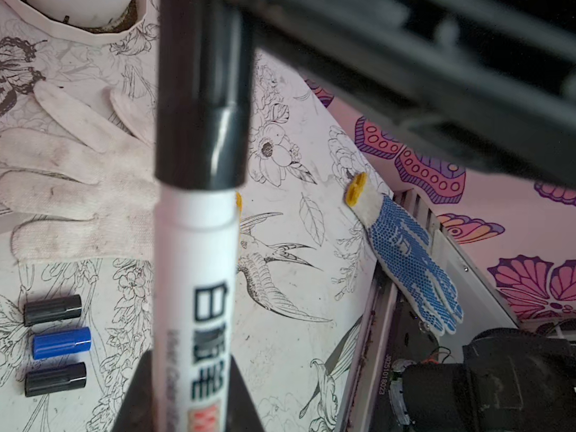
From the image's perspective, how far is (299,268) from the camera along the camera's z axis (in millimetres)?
398

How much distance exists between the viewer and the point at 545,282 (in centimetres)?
66.7

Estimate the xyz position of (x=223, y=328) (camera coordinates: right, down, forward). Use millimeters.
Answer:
(-10, 15, 53)

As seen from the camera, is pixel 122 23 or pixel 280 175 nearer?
pixel 122 23

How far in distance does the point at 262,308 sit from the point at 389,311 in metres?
0.190

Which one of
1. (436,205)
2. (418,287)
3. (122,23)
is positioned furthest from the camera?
(436,205)

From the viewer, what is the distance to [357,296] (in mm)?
454

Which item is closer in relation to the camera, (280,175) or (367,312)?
(280,175)

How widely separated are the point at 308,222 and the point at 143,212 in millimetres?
208

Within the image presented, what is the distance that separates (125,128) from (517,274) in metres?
0.631

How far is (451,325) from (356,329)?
17.1 cm

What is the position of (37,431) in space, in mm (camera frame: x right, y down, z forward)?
(-143, 118, 190)

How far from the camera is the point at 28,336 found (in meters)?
0.197

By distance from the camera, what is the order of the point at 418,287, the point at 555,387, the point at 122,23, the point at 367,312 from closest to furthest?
the point at 122,23 → the point at 555,387 → the point at 367,312 → the point at 418,287

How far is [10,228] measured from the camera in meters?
0.201

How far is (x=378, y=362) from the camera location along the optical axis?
42.7 cm

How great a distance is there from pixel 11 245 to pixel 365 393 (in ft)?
1.137

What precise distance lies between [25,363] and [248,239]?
0.694 feet

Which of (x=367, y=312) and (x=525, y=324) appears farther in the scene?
(x=525, y=324)

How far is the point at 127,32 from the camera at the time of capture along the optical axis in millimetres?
300

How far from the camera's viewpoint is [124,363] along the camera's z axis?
0.238 m

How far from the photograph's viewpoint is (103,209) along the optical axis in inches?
9.81

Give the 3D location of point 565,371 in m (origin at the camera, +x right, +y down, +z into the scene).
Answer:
(0.193, 0.102, 0.342)
